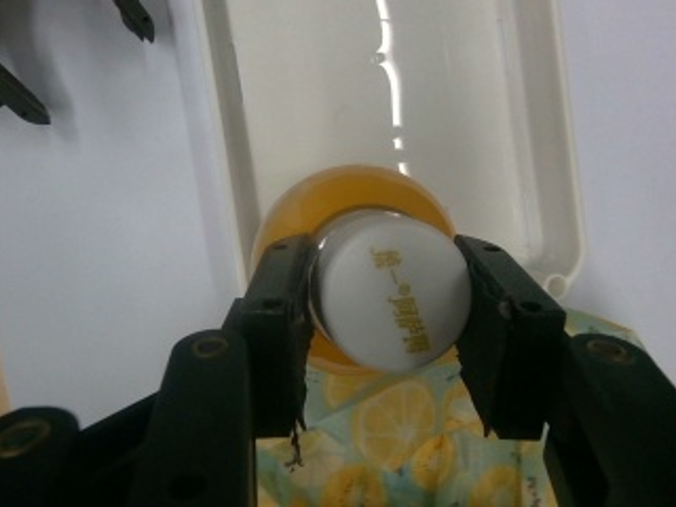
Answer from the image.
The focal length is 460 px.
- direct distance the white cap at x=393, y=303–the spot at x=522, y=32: 10.7 inches.
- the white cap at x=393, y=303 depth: 3.5 inches.
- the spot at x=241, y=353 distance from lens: 2.7 inches.
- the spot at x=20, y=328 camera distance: 10.2 inches.
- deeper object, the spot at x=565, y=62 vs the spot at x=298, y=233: The spot at x=565, y=62.
